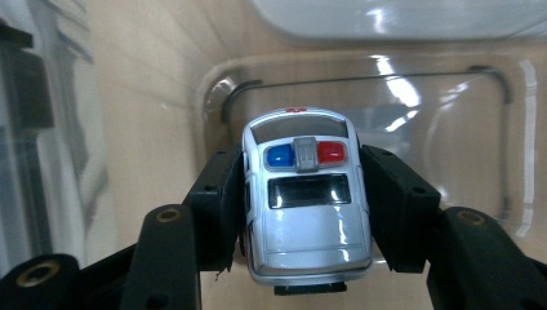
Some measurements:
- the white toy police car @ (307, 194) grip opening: 0.036 meters
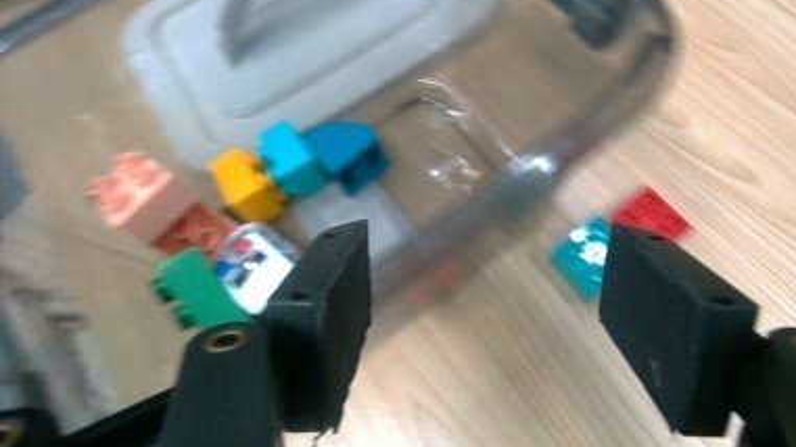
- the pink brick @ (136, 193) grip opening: 0.037 meters
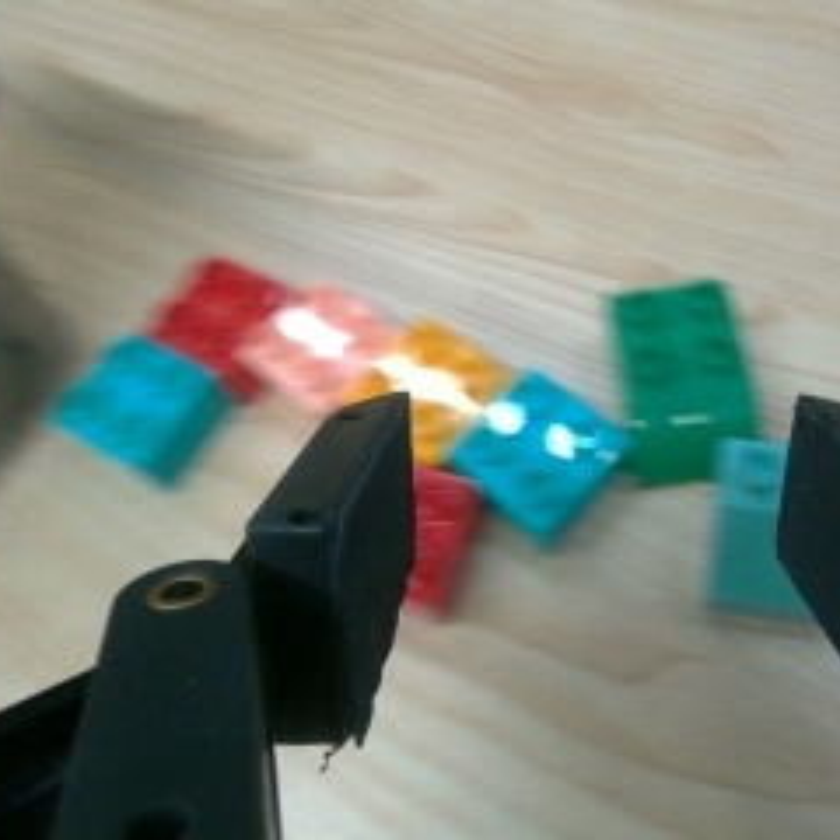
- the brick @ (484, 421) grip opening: 0.034 meters
